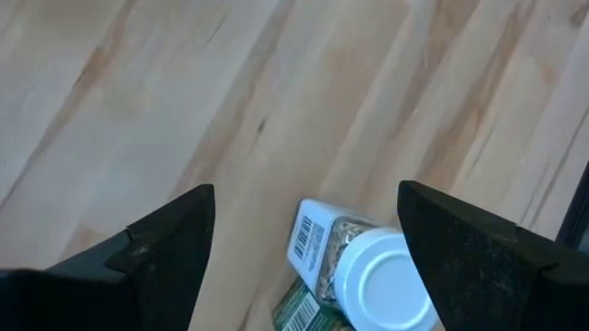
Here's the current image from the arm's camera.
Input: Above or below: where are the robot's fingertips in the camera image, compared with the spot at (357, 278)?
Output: above
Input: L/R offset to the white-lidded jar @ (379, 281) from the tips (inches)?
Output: 1.4 inches right
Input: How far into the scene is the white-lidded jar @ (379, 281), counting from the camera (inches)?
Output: about 5.8 inches
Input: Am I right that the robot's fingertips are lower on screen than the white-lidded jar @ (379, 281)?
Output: no
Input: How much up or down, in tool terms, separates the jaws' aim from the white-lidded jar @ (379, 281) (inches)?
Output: 2.0 inches down
